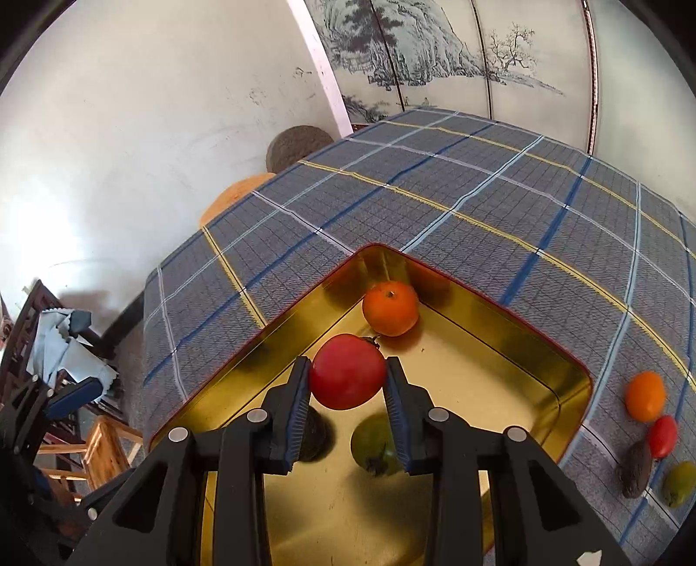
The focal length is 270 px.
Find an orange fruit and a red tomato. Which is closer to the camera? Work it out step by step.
Orange fruit: at (390, 305), depth ≈ 17.3 cm
Red tomato: at (349, 370), depth ≈ 10.5 cm
Depths: 10.5 < 17.3
Closer to the camera: red tomato
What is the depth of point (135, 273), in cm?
128.2
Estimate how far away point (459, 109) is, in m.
0.866
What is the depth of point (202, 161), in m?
1.210
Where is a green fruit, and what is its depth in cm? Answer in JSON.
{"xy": [373, 450], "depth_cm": 12.0}
